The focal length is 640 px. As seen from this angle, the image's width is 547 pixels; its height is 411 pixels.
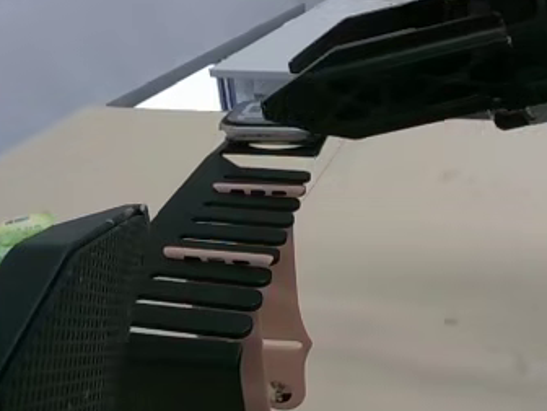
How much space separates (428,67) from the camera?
17.6 centimetres

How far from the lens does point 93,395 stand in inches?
3.19

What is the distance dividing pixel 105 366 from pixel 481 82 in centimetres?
13.3

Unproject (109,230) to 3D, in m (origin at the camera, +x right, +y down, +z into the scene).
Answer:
(-0.022, 0.003, 0.090)

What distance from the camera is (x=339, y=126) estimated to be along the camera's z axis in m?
0.197

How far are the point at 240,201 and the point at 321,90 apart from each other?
43mm

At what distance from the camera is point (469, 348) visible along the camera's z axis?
384mm

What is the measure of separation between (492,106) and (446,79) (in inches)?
0.67

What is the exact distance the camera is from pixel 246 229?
0.188m

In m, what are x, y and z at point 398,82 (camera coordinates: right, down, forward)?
(0.036, -0.035, 0.181)

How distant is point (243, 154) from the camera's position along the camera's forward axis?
0.227 metres

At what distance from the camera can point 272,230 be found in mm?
185

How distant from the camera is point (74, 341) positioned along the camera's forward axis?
76 mm

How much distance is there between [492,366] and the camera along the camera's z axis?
0.369 metres

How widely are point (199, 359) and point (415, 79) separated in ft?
0.313

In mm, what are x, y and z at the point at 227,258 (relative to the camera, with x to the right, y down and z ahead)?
(-13, 14, 180)
